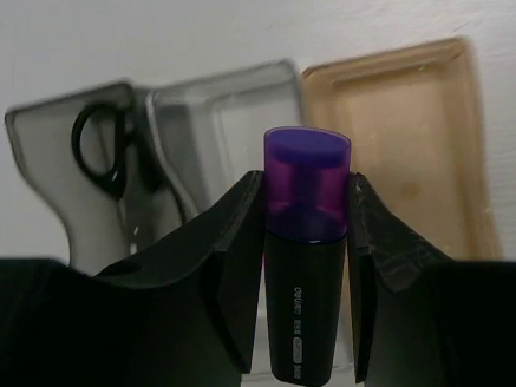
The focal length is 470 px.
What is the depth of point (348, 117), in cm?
28.5
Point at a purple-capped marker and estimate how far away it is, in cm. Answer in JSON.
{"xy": [307, 159], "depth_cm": 13.0}
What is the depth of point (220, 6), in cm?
29.3
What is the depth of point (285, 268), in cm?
13.3
